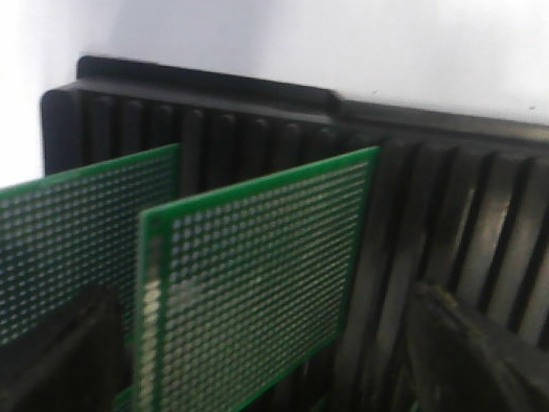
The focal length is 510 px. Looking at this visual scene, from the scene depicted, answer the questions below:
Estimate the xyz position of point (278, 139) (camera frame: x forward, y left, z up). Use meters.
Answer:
(0.145, -0.001, 0.019)

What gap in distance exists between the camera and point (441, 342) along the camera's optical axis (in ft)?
0.318

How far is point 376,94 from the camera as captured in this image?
0.170 meters

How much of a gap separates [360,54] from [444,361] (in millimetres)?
106

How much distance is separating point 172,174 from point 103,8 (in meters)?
0.073

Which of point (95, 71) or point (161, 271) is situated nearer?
point (161, 271)

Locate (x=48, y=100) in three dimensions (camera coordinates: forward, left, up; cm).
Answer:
(15.1, 6.7, 3.1)

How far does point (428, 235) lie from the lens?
0.146m

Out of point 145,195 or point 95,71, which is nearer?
point 145,195

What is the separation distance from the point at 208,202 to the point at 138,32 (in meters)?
0.112

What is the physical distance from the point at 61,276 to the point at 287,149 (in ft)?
0.223

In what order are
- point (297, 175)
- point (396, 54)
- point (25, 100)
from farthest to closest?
point (25, 100)
point (396, 54)
point (297, 175)

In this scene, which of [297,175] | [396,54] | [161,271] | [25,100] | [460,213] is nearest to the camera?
[161,271]

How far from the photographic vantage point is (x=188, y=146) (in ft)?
0.490

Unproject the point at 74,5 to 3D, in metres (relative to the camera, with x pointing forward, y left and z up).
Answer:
(0.181, 0.071, 0.071)

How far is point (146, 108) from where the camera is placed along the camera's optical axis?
14.9cm

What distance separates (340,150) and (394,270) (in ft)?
0.126

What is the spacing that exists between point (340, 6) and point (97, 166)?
0.094 meters

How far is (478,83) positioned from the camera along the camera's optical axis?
0.164 meters

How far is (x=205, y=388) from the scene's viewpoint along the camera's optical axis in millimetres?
110

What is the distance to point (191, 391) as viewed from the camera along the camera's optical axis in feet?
0.350

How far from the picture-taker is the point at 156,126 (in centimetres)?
14.9

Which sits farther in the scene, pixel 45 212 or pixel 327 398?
pixel 327 398
